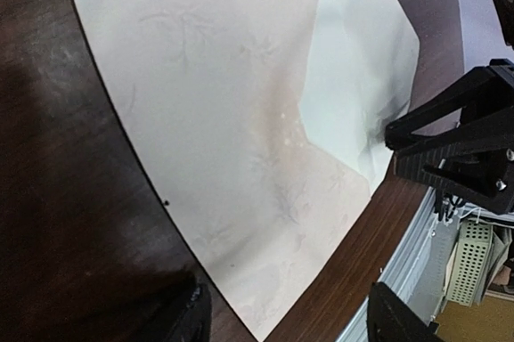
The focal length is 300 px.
How far apart are the fingertips and the sheet at pixel (221, 27)? 92 millimeters
